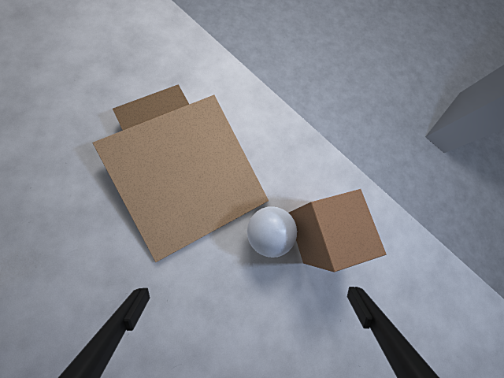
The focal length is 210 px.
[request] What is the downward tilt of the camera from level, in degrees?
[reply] 75°
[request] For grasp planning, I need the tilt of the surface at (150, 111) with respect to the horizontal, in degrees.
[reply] 0°
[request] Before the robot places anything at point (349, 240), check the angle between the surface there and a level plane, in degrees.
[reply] 0°
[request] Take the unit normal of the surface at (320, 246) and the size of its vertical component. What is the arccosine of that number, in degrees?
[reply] 90°
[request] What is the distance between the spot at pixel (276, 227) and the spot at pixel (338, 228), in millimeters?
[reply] 68 millimeters
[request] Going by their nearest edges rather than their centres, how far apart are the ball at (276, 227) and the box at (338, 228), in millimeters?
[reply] 6 millimeters
